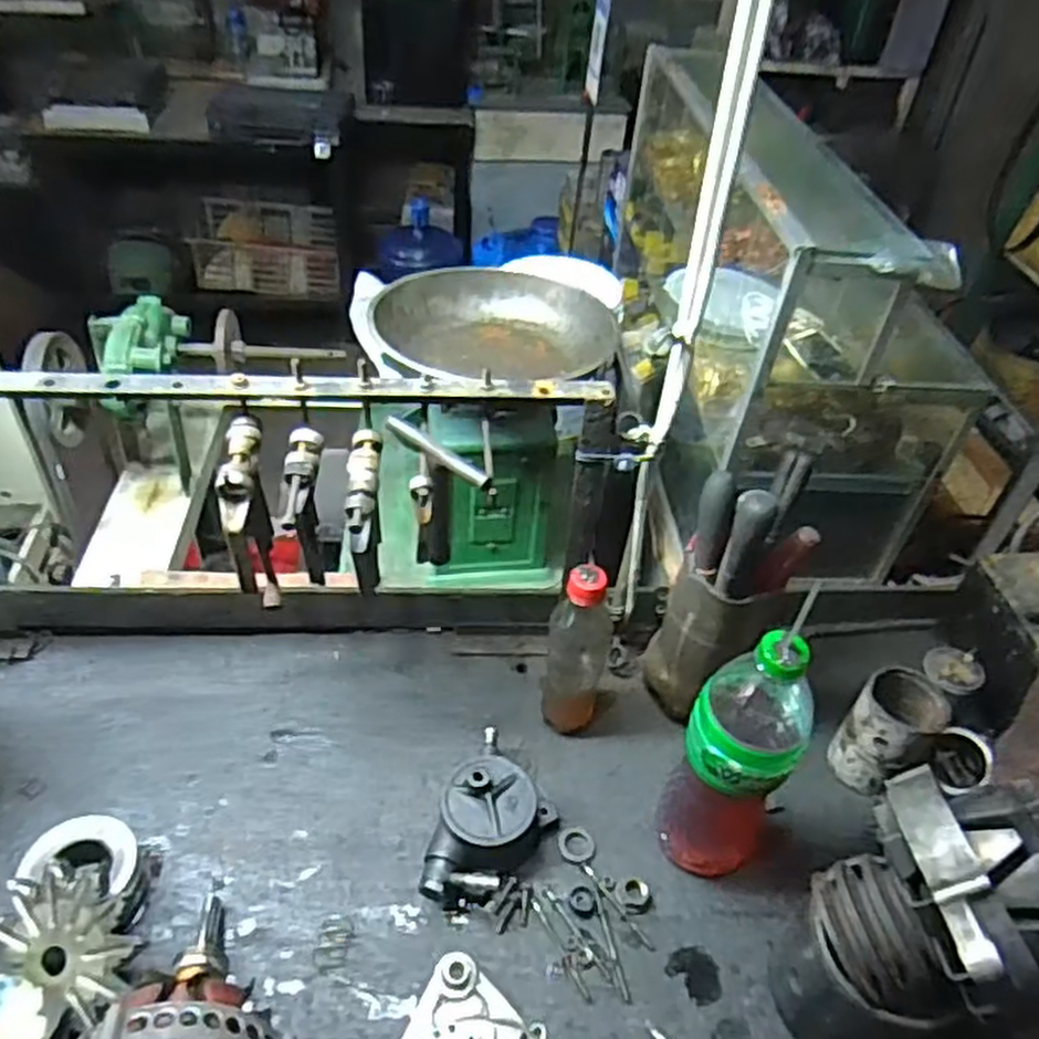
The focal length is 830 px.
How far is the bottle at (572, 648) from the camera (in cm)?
73.8
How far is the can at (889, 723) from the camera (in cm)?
74.2
